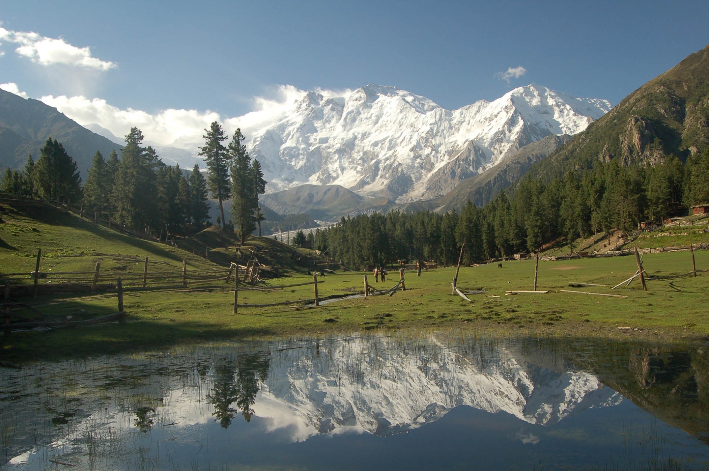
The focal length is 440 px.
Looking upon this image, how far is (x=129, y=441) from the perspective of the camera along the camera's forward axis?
411 inches

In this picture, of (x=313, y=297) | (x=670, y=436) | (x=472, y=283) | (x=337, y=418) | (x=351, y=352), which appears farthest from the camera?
(x=472, y=283)

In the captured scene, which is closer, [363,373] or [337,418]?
[337,418]

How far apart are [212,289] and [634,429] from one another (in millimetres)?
40281

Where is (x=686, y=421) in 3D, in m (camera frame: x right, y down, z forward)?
(7.55, 4.24, 9.91)

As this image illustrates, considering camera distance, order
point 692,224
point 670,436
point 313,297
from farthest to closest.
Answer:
point 692,224, point 313,297, point 670,436

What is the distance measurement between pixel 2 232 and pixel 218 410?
170 feet

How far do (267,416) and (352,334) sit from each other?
39.9 ft

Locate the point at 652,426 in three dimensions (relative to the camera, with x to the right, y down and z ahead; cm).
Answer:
(680, 435, 995)

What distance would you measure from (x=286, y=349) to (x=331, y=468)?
39.0ft

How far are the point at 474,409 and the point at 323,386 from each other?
504 cm

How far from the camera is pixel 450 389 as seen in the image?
13.7 meters

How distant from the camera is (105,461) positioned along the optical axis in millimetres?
9406

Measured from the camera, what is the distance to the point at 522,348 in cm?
1814

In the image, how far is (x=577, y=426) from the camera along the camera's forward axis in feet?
34.4

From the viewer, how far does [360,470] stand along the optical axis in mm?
8805

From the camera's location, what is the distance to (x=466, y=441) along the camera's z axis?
32.7 feet

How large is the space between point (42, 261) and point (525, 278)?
51345mm

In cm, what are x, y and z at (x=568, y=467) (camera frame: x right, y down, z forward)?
(411, 446, 838)

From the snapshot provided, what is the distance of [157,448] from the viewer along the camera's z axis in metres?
10.1

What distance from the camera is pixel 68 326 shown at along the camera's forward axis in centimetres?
2436

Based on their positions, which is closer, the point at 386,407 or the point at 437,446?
the point at 437,446
